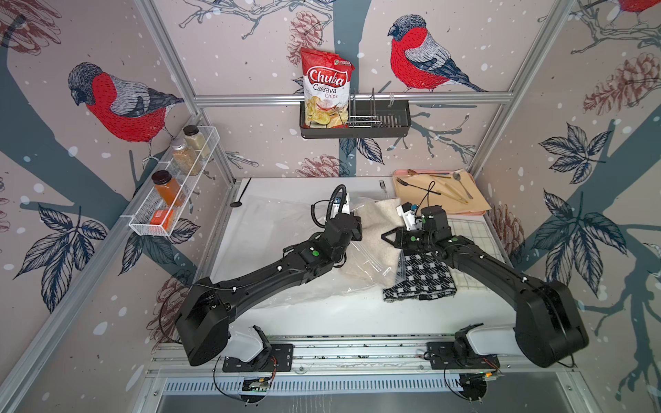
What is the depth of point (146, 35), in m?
0.75
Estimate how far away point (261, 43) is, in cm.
83.9
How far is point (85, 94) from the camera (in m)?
0.58
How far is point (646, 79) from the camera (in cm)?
55.4
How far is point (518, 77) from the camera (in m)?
0.90
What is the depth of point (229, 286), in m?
0.45
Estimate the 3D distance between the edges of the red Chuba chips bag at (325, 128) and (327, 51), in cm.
23.7
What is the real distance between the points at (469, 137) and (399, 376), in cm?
99.5
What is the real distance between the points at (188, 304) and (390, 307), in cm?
62.8
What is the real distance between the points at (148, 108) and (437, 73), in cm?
97.9
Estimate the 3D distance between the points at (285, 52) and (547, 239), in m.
1.08
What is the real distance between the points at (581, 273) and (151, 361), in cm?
128.1
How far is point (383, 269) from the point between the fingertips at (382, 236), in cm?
12.9
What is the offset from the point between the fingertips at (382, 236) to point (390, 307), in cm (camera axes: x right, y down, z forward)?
2.7, 23.9, -0.3
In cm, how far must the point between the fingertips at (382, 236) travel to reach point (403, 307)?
24.7
